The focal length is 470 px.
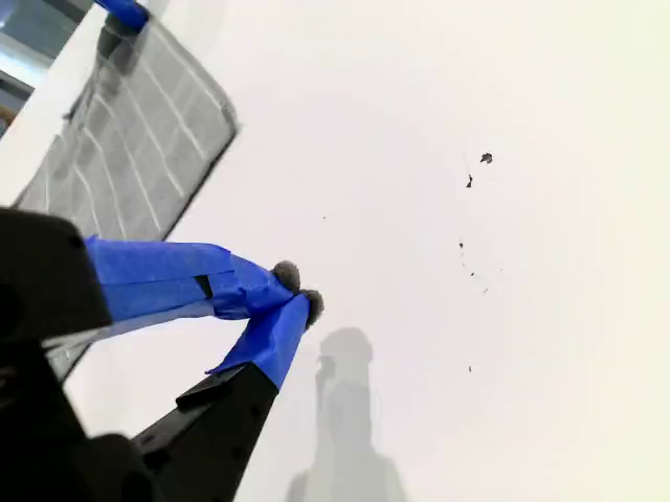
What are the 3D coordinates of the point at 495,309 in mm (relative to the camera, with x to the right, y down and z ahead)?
(43, 16, 131)

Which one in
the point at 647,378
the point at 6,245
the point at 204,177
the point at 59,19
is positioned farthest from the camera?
the point at 59,19

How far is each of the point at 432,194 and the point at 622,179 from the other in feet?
0.18

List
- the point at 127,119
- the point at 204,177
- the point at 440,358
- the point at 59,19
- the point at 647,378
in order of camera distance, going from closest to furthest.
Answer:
the point at 647,378 → the point at 440,358 → the point at 204,177 → the point at 127,119 → the point at 59,19

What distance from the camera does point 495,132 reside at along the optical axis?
0.491 feet

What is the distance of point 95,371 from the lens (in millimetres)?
285

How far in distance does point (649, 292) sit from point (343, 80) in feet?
0.50

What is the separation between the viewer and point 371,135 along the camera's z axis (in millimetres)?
189

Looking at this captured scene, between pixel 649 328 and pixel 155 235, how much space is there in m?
0.26

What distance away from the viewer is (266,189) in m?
0.23

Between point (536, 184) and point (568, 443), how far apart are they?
0.224 ft

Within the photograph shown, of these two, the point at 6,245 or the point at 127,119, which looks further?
the point at 127,119

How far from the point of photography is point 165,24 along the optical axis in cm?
41.5

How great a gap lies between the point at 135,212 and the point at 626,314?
30.0 cm

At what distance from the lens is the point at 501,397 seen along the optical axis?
0.12m

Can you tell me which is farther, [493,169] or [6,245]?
[493,169]

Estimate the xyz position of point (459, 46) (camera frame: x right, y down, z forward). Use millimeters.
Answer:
(44, -74, 173)

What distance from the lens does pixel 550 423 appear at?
113 mm

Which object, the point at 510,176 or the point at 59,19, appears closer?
the point at 510,176

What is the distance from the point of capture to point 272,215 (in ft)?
0.71

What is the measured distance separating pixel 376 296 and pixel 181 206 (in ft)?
0.54

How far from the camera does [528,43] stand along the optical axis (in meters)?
0.15

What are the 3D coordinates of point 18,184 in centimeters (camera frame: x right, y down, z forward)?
(-43.9, -9.0, 64.9)
